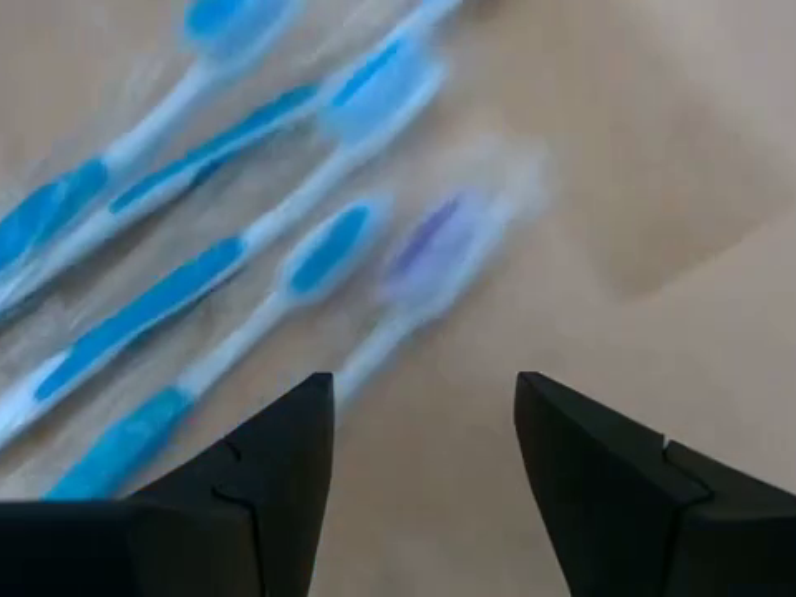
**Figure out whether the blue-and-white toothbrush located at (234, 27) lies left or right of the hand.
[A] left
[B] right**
A

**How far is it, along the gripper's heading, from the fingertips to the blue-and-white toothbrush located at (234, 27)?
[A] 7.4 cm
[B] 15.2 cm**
A

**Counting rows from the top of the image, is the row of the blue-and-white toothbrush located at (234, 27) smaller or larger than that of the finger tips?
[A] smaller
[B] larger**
A

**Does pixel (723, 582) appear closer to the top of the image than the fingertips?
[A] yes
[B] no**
B

